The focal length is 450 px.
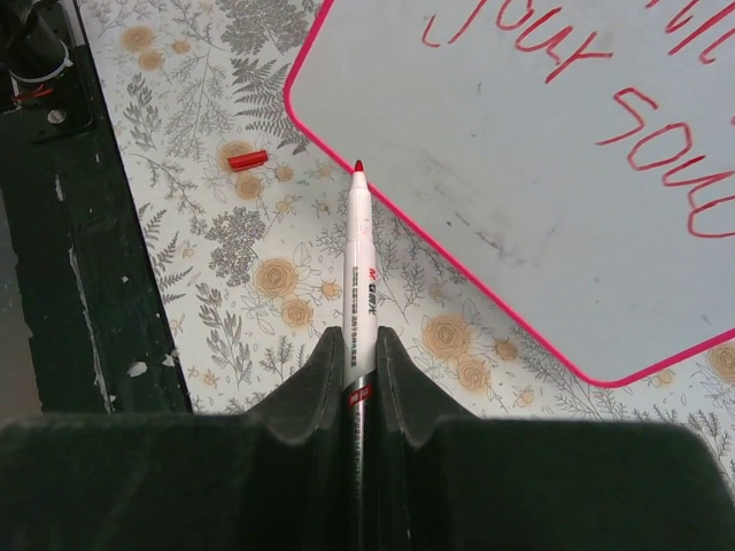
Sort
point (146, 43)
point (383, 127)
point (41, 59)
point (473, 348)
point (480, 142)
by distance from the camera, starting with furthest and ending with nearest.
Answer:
1. point (146, 43)
2. point (41, 59)
3. point (473, 348)
4. point (383, 127)
5. point (480, 142)

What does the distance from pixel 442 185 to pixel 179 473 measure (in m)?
0.307

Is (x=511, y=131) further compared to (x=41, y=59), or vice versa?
(x=41, y=59)

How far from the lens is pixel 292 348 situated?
41.4 cm

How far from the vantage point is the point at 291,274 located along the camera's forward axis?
17.25 inches

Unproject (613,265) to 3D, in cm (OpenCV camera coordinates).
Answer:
(16.1, -1.0, 29.4)

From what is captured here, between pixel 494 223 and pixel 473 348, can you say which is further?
pixel 473 348

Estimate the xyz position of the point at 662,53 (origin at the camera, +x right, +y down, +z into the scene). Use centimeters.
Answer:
(15.4, -11.9, 23.4)

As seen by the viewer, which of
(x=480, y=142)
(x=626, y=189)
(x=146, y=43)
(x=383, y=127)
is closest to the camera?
(x=626, y=189)

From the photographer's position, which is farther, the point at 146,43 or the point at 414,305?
the point at 146,43

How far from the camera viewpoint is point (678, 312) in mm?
286

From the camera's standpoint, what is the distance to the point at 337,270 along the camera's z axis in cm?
44.0

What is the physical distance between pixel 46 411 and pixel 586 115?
480 millimetres

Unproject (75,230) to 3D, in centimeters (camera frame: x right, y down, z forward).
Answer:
(-29.6, -5.1, 45.2)

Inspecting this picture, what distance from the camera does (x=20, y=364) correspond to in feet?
1.332

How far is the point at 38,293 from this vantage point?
428 mm

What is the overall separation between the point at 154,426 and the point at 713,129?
0.977 feet

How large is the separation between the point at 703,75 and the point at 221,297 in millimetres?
391

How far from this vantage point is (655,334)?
0.999 ft

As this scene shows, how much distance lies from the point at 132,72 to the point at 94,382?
35.4cm

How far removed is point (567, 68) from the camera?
0.252m

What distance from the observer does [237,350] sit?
413mm

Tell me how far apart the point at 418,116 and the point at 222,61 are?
337 millimetres
